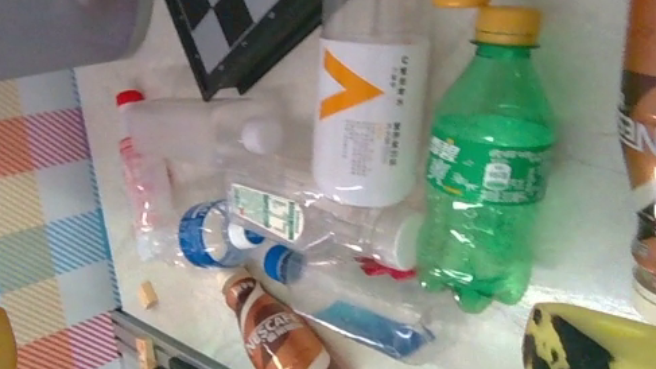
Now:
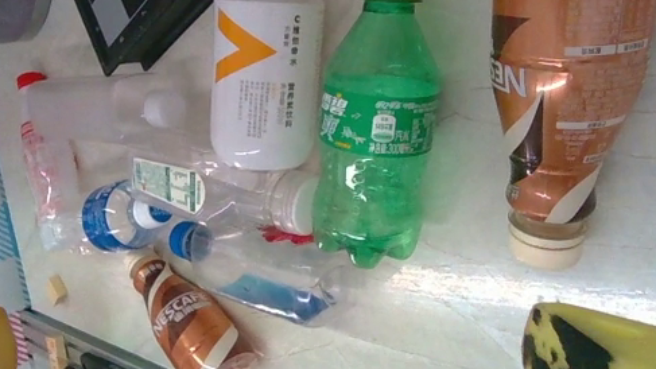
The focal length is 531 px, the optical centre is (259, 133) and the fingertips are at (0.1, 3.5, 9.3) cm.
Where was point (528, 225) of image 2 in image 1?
out of view
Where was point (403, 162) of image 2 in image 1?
[516, 210]
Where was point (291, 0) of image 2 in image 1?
[399, 42]
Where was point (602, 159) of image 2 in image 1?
out of view
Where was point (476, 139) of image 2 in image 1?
[594, 185]
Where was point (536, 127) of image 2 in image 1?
out of view
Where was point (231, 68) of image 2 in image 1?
[336, 107]
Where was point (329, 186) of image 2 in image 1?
[435, 228]
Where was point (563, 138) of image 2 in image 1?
out of view
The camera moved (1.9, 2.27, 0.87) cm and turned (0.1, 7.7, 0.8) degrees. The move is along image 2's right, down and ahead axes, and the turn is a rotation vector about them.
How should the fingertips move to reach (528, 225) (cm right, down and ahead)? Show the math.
Same point in image 1: out of view, so can't triangulate
Estimated depth: about 24.2 cm
Right of the camera = (x - centre x) * depth / focal length = (528 - 259) * 24.2 / 531 = 12.3 cm
Down from the camera = (y - centre y) * depth / focal length = (225 - 133) * 24.2 / 531 = 4.2 cm
From the fingertips = (right, down, depth) - fingertips = (12.3, 4.2, 24.2) - (0.1, 3.5, 9.3) = (12.2, 0.7, 14.9) cm
Would closing now pinch that exact spot? no
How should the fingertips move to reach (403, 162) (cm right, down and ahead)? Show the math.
Same point in image 1: (516, 210)
Lens distortion: small
Without the rotation = (516, 210) rotated by (-0.1, -7.7, -0.8) degrees = (434, 204)
Disparity in y = 204 - 162 = 42 px
Pixels from centre = 204 - 133 = 71 px
Depth = (focal length * move down - pixels from centre * move ahead) / disparity = (531 * 2.27 - 71 * 0.87) / 42 = (1205.37 - 61.77) / 42 = 1143.6 / 42 = 27.2 cm
Right of the camera = (x - centre x) * depth / focal length = (403 - 259) * 27.2 / 531 = 7.4 cm
Down from the camera = (y - centre y) * depth / focal length = (162 - 133) * 27.2 / 531 = 1.5 cm
From the fingertips = (right, down, depth) - fingertips = (7.4, 1.5, 27.2) - (0.1, 3.5, 9.3) = (7.3, -2.0, 17.9) cm
Would closing now pinch that exact spot? no
